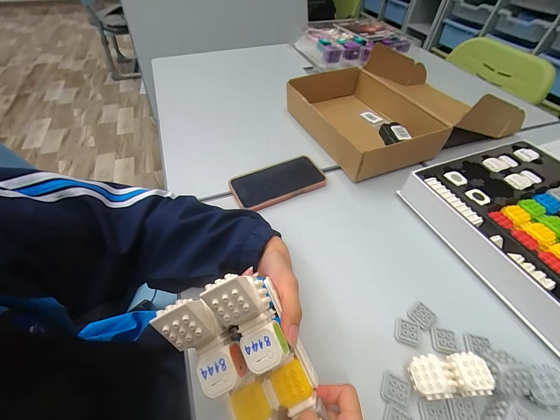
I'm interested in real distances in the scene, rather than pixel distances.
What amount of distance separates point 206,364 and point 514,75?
1.19m

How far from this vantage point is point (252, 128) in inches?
45.06

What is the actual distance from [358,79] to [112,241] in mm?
660

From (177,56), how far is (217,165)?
1.926ft

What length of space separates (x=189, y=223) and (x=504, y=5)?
2088 mm

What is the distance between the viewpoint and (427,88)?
28.83 inches

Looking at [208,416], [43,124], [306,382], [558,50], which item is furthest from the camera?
[43,124]

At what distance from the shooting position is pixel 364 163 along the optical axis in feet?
1.45

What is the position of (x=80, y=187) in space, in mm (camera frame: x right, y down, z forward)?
(-227, -25, 291)

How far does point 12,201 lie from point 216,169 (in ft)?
3.83

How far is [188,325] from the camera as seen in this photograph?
184 mm

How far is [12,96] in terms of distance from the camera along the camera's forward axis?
1772 mm

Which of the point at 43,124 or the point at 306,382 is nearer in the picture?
the point at 306,382

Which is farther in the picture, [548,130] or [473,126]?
[548,130]

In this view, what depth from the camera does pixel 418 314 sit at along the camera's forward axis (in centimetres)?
32.1

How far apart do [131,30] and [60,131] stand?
3.420 feet

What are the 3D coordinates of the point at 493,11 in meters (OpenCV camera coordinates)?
(1.215, -1.129, 1.459)

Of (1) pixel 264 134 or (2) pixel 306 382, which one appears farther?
(1) pixel 264 134

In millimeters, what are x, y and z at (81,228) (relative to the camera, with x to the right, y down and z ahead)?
(-220, 21, 284)

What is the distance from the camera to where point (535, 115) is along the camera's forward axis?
2.822 ft

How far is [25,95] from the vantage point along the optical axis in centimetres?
182.1

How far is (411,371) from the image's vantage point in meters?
0.27

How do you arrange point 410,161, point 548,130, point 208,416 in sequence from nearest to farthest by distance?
1. point 208,416
2. point 410,161
3. point 548,130
